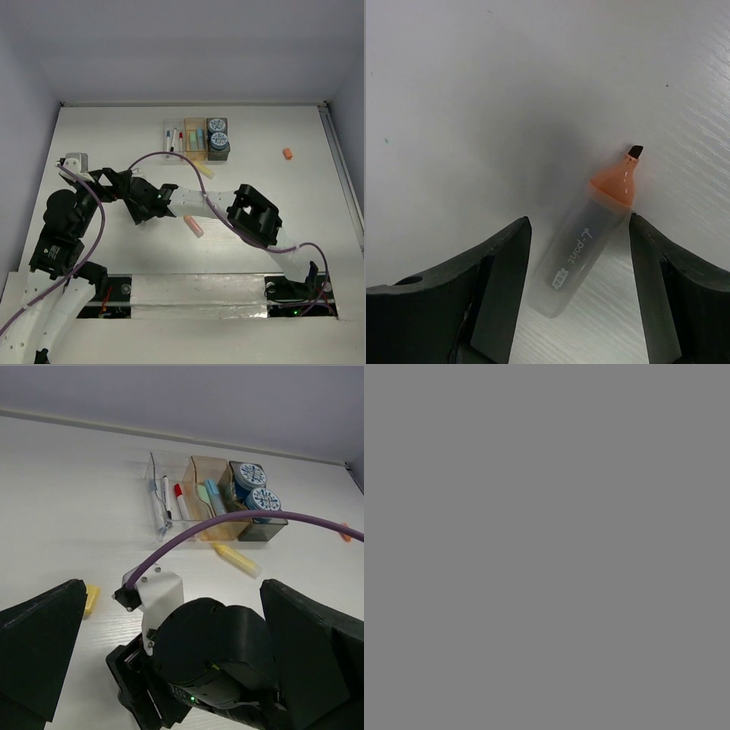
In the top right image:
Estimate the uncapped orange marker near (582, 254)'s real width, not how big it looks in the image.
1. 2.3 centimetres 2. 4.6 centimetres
1
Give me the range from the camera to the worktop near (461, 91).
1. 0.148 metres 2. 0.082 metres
1
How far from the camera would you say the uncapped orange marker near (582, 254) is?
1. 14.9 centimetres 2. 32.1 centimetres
1
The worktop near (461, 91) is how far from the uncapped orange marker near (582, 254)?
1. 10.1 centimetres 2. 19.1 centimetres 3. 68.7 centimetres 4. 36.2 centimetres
1
